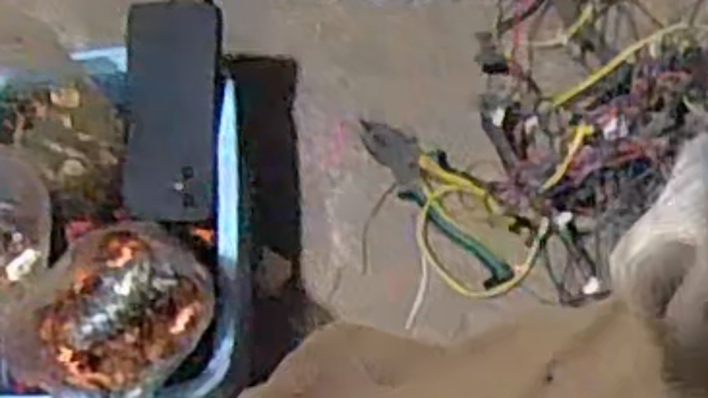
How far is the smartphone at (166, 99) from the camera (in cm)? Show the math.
Edges: (175, 0), (166, 222)
True size across the view ~ 16.5 cm
Size in the image = sqrt((175 - 166)**2 + (222 - 0)**2) = 222 px
Focal length ~ 1080 px
Depth = focal length * true size / size in the image = 1080 * 16.5 / 222 = 80.3 cm
